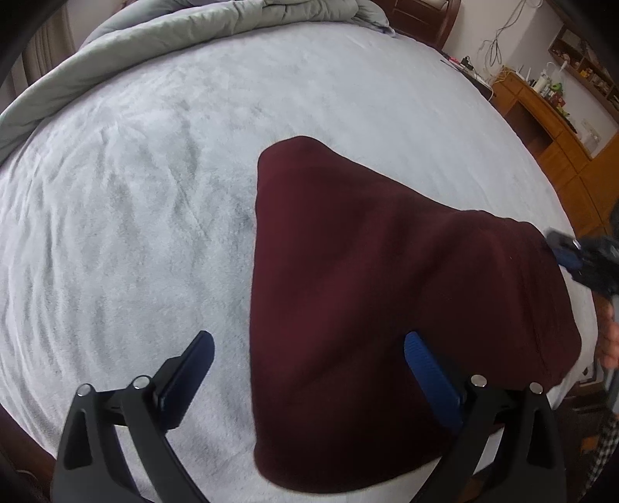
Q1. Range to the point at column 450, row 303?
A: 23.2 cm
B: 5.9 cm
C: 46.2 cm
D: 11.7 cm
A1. D

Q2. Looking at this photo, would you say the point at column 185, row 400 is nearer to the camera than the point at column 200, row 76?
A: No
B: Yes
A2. B

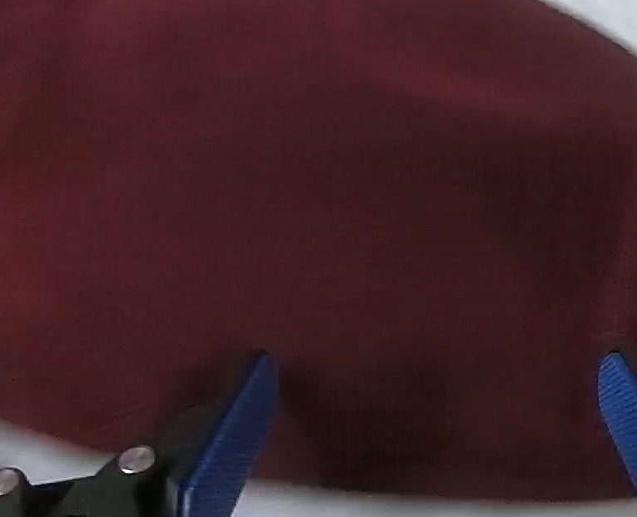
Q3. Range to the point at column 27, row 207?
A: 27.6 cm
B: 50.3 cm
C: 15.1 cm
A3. C

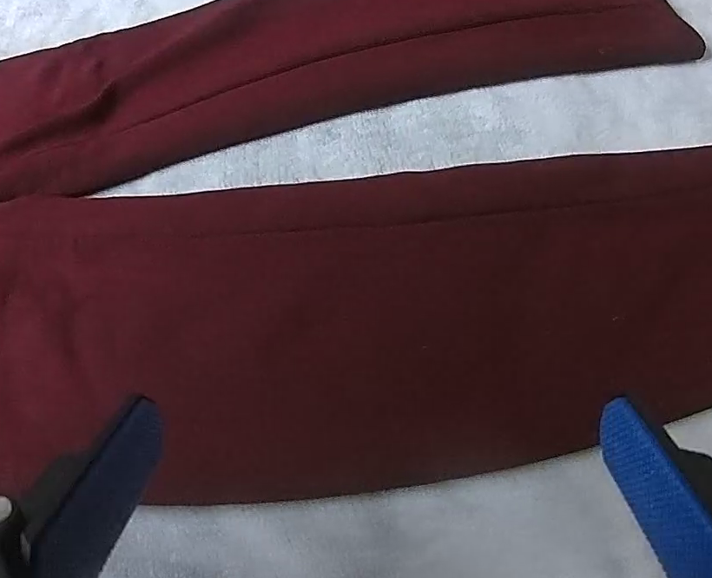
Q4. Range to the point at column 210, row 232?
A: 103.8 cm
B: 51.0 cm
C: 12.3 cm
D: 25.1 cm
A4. D

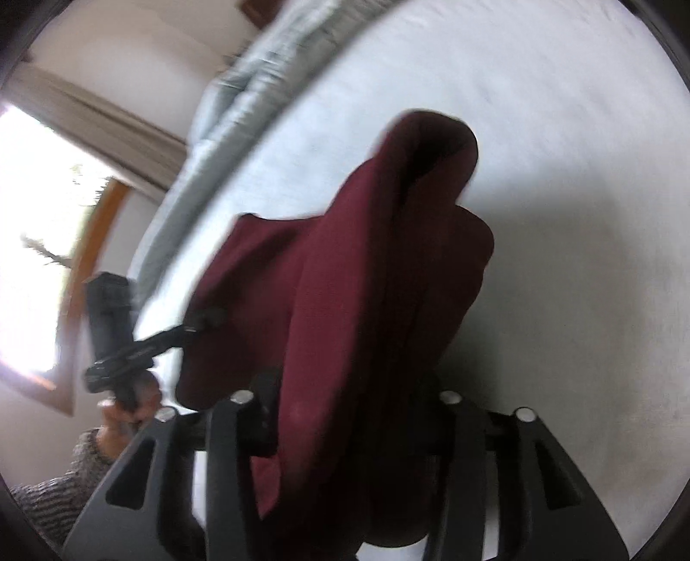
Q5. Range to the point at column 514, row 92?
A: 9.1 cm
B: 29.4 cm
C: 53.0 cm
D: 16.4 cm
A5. D

